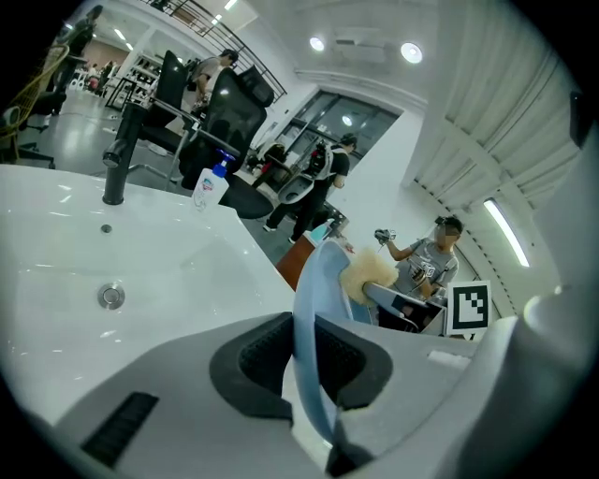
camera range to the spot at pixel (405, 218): 8.8 feet
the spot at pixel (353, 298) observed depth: 0.8 feet
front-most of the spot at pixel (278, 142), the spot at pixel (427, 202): the spot at pixel (427, 202)
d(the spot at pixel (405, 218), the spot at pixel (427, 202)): 2.1 feet
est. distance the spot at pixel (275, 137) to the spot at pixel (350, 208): 11.9 feet
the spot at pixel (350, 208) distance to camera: 10.4 feet
